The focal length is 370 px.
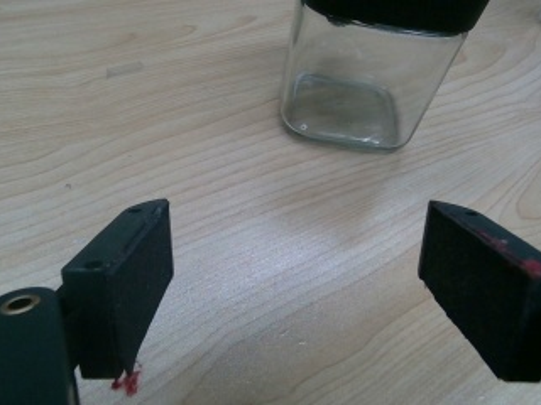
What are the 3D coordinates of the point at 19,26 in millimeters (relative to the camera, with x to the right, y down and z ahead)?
(-164, -115, 234)

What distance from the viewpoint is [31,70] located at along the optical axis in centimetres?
20.7

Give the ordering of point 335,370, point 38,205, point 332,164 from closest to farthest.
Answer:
point 335,370
point 38,205
point 332,164

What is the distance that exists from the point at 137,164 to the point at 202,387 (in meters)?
0.103

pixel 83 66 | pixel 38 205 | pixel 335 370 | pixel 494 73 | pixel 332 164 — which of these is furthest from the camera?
pixel 494 73

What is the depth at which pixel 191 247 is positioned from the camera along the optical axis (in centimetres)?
14.8

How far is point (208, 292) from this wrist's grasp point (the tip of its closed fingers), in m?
0.046

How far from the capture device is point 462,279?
82 mm

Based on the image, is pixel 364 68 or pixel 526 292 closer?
pixel 526 292

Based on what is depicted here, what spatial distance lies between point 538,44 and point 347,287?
12.18 inches

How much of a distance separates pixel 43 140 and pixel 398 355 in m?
0.182

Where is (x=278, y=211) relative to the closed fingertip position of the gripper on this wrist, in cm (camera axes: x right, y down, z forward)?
(-0.4, -0.3, 5.2)

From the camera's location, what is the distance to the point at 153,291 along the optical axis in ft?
0.275

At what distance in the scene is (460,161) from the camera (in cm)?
20.3

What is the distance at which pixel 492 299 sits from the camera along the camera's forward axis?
0.073 metres

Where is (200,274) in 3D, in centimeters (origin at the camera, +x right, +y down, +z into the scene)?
(-2.7, 2.8, 14.1)

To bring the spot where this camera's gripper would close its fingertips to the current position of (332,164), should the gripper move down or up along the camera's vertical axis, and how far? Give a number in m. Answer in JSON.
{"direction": "up", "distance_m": 0.027}

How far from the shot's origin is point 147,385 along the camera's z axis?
114mm

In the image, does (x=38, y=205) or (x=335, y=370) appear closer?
(x=335, y=370)

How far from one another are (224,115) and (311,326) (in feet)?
0.403

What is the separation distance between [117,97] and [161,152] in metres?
0.051

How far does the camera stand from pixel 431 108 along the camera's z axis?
232mm

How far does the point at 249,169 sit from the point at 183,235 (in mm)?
48

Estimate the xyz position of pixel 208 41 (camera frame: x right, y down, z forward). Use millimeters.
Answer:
(-42, -111, 251)

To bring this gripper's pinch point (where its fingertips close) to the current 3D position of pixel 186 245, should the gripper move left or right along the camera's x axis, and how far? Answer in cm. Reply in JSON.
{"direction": "left", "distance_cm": 4.1}

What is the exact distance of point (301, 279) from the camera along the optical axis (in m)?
0.145

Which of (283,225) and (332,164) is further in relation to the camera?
(332,164)
